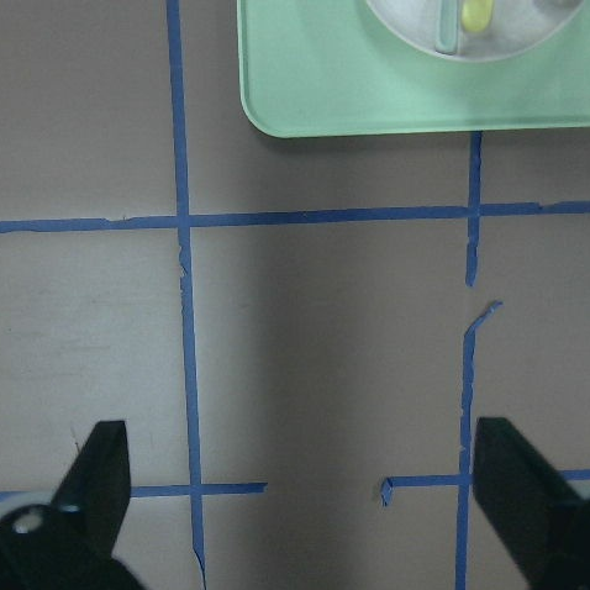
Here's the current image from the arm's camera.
what in-plane offset gets the end effector aligned with the plate near (x=430, y=25) in the wrist cam view
Report lengths in m. Roughly is fine. Return JSON. Positive means right and down.
Answer: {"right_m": 0.12, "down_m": -0.19}
Is the gripper going to be short of the plate near (x=430, y=25) even after moving 0.2 meters in the direction it points? Return JSON.
Answer: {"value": true}
